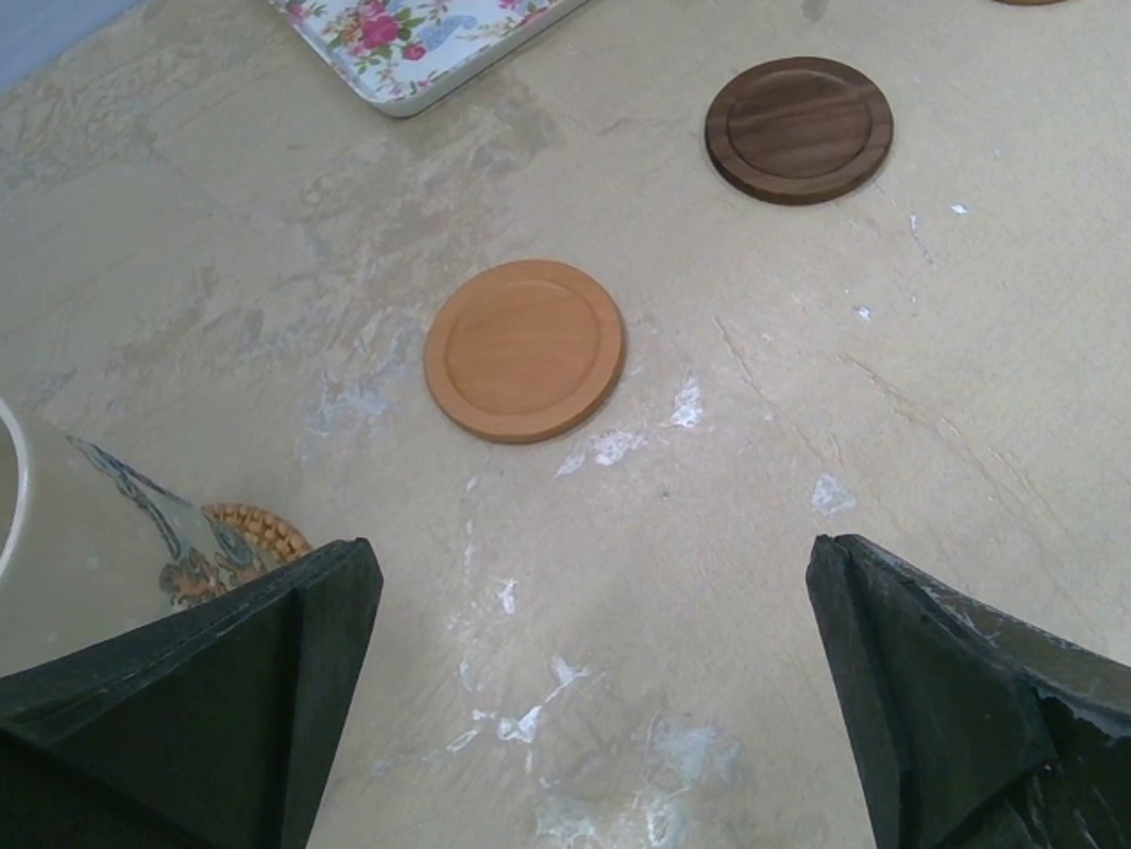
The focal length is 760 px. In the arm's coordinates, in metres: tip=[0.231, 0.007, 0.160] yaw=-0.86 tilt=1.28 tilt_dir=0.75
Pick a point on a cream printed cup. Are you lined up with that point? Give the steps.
Cream printed cup: pixel (45, 552)
Where the gripper would land, going straight down: (674, 671)
Error right in the image ~ -0.134 m
Error up in the image ~ 0.010 m
Image right, in the arm's axes = (cos(yaw), sin(yaw)) = (cos(-0.86), sin(-0.86)) = (0.652, -0.758)
Image up, in the arm's axes = (-sin(yaw), cos(yaw)) = (0.758, 0.652)
Move = error right * image right + error up * image up = -0.134 * (0.652, -0.758) + 0.010 * (0.758, 0.652) = (-0.080, 0.108) m
Target = tip + move = (0.231, 0.007) + (-0.080, 0.108) = (0.151, 0.115) m
Length of the move = sqrt((-0.080)**2 + 0.108**2) = 0.134 m
Lined up (within 0.02 m)? 0.134 >= 0.02, so no
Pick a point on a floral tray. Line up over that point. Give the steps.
Floral tray: pixel (403, 48)
Where the gripper would land, going straight down: (674, 671)
Error right in the image ~ -0.143 m
Error up in the image ~ 0.338 m
Image right, in the arm's axes = (cos(yaw), sin(yaw)) = (cos(-0.86), sin(-0.86)) = (0.652, -0.758)
Image up, in the arm's axes = (-sin(yaw), cos(yaw)) = (0.758, 0.652)
Move = error right * image right + error up * image up = -0.143 * (0.652, -0.758) + 0.338 * (0.758, 0.652) = (0.163, 0.329) m
Target = tip + move = (0.231, 0.007) + (0.163, 0.329) = (0.394, 0.336) m
Length of the move = sqrt(0.163**2 + 0.329**2) = 0.367 m
Lined up before moving (within 0.02 m)? 0.367 >= 0.02, so no
